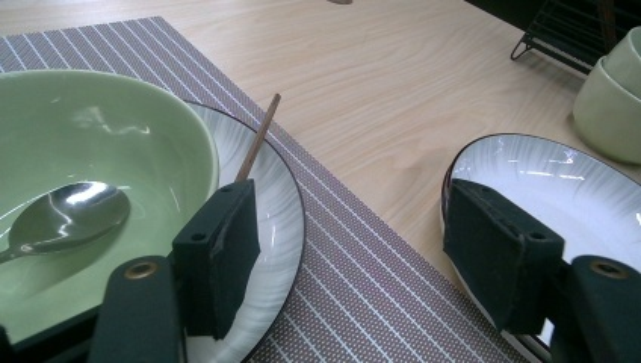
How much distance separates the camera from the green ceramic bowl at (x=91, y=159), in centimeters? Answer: 16.1cm
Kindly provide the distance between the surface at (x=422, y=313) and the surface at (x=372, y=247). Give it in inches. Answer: 1.8in
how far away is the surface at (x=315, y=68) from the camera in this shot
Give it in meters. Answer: 0.327m
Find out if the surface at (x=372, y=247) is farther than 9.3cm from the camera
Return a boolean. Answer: true
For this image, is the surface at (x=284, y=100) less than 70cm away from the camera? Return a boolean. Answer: true
